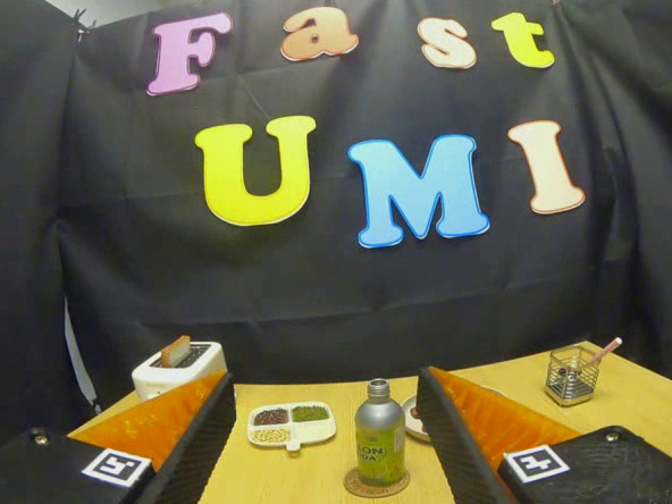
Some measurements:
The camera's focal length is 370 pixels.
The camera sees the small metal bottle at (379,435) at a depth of 380 millimeters.
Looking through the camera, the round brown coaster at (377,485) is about 392 millimeters away.
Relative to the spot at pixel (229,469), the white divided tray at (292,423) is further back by 148 millimeters.
